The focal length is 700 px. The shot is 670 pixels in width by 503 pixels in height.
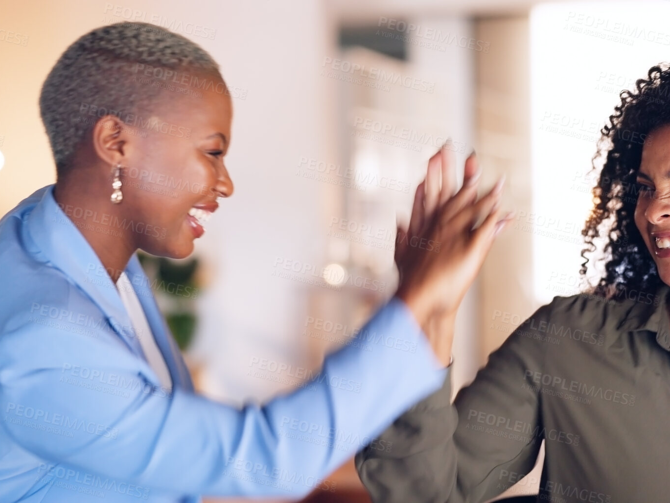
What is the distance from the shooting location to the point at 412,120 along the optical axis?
392cm

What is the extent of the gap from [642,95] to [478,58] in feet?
8.61

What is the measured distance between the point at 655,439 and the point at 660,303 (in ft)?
0.81

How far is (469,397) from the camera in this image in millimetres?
1314

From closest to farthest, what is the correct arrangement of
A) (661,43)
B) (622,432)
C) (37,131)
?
(622,432) < (37,131) < (661,43)

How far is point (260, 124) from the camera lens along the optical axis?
379cm

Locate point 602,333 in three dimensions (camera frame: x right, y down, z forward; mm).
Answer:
(509, 157, 1300)

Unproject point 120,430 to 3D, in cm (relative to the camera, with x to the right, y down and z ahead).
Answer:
(-25, 21, 84)

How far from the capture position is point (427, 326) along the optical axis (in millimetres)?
878

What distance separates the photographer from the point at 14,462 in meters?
0.94

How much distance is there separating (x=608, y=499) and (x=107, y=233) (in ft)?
3.12

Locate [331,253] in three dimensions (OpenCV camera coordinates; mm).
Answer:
(-17, 14, 3897)

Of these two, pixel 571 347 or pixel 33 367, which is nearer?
pixel 33 367

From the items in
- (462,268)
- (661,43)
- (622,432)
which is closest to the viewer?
(462,268)

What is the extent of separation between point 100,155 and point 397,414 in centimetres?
54

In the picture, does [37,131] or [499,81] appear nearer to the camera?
[37,131]

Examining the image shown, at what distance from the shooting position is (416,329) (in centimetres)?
85

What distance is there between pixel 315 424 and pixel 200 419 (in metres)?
0.14

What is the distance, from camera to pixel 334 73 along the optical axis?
387 cm

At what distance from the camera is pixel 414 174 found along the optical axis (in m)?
3.95

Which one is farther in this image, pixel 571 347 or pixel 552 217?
pixel 552 217

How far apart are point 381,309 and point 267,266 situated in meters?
3.04

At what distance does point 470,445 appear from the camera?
4.17 feet
